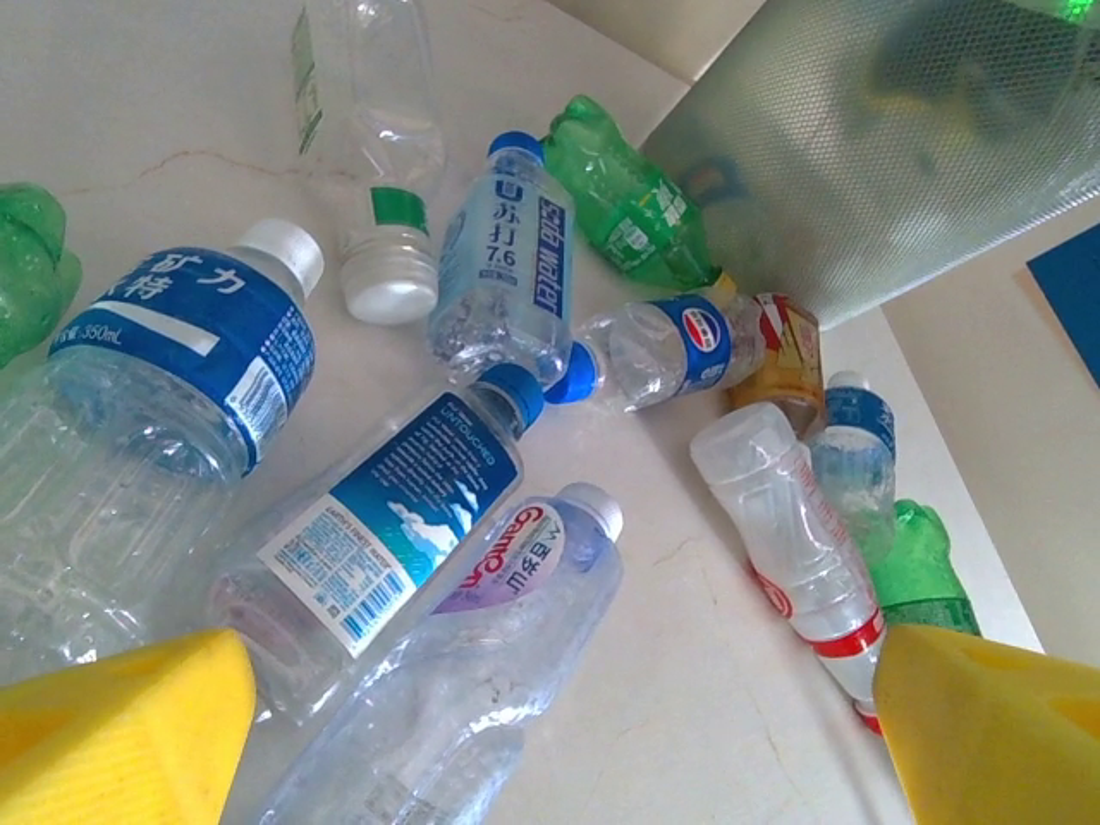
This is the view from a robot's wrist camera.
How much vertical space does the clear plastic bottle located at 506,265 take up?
roughly 6 cm
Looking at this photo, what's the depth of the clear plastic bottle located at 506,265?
roughly 29 cm
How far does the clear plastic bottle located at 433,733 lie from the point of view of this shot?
roughly 19 cm
